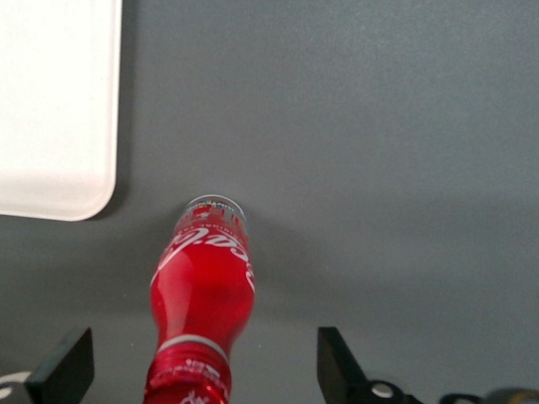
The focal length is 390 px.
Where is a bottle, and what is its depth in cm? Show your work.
Location: (203, 290)
Edges: (153, 315), (246, 322)
Apparent size = √((246 - 153)² + (322 - 315)²) = 93 px
Real size ≈ 3.9 cm
Depth = focal length × real size / apparent size = 390 × 3.9 / 93 = 16.4 cm
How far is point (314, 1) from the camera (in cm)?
25.5
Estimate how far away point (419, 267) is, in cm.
30.2
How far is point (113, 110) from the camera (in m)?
0.267
